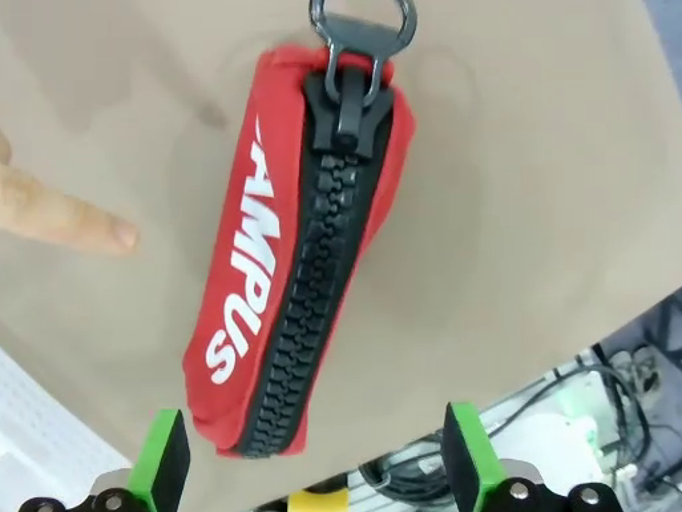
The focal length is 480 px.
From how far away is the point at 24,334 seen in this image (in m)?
0.30

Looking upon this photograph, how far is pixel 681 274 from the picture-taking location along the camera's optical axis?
297 millimetres

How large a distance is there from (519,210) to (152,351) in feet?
0.84

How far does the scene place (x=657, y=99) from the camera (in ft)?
0.79

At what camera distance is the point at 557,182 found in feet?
0.87

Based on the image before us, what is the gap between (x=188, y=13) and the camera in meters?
0.22

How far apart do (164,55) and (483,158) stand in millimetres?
181

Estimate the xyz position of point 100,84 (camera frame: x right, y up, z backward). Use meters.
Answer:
(-0.130, 0.096, -0.232)

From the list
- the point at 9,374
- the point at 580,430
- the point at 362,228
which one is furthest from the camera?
the point at 580,430

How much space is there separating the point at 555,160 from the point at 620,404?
0.41 meters

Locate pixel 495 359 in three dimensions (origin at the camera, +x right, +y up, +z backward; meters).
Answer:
(0.109, -0.072, -0.323)

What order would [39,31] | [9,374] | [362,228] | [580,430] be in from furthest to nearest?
1. [580,430]
2. [9,374]
3. [39,31]
4. [362,228]

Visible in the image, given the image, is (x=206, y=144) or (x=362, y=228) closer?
(x=362, y=228)

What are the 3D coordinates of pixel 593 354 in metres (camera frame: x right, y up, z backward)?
(0.291, -0.109, -0.496)

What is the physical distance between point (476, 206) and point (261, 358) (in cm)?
15.3

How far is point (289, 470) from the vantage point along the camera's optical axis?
372mm

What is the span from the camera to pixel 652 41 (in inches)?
8.85

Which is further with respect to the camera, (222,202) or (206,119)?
(222,202)

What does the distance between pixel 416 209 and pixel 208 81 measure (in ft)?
0.44

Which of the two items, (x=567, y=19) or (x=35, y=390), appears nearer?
(x=567, y=19)

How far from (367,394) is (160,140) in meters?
0.22

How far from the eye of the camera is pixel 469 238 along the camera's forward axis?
0.28 m

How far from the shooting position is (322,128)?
0.547 feet
